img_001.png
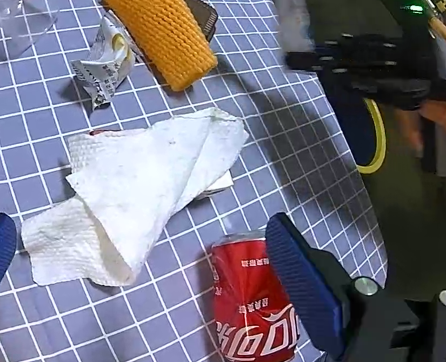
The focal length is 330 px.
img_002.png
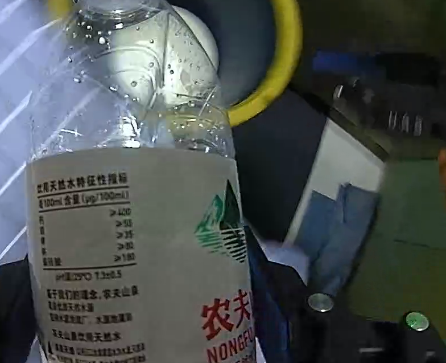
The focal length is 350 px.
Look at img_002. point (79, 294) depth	0.077 metres
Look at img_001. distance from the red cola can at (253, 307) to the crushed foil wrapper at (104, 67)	0.219 metres
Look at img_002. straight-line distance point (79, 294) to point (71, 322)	0.008 metres
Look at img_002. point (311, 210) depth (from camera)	1.193 metres
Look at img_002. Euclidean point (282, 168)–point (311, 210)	0.204 metres
